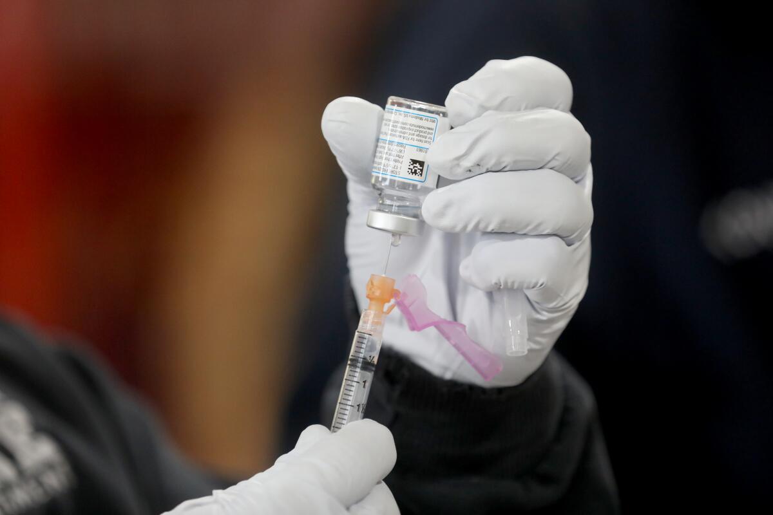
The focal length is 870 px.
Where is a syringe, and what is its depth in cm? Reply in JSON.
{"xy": [364, 353], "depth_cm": 31.5}
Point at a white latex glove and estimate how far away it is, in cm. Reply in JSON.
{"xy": [482, 212], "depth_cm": 29.5}
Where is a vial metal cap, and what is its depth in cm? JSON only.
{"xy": [395, 223], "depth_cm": 30.6}
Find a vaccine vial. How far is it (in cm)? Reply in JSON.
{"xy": [404, 165], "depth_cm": 30.0}
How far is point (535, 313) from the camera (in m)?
0.325
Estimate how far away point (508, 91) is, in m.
0.302
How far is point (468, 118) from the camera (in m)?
0.301
